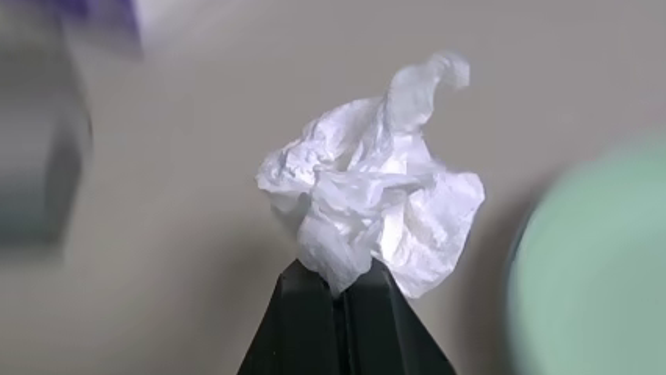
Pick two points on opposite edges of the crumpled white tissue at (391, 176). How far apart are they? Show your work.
Actual size ≈ 4.4 cm
Edge pixels: (349, 103), (448, 274)
Size in pixels = sqrt((448 - 349)^2 + (274 - 103)^2) = 198 px
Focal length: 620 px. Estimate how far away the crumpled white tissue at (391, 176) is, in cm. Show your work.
Depth = focal length * actual size / size in pixels = 620 * 4.4 / 198 = 13.8 cm
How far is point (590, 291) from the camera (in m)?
0.213
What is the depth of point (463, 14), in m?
0.346
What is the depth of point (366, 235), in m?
0.123
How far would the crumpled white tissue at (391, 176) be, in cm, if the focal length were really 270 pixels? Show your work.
Depth = focal length * actual size / size in pixels = 270 * 4.4 / 198 = 6.0 cm
